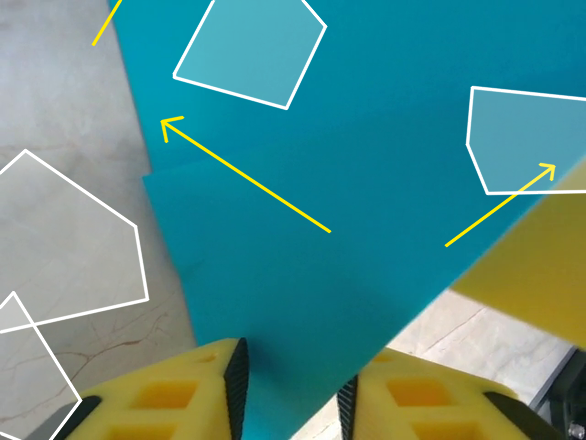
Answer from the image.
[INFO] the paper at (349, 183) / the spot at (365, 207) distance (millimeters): 5
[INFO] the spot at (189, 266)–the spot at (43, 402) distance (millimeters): 43
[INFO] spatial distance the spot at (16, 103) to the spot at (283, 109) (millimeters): 58
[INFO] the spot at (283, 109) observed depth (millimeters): 71
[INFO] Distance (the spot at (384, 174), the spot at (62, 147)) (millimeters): 71
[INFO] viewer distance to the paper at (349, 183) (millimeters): 65
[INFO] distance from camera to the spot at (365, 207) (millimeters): 64
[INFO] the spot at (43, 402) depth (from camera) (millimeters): 80
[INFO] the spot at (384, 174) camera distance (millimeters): 61
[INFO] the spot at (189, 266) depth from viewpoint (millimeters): 94
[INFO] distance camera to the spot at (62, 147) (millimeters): 81
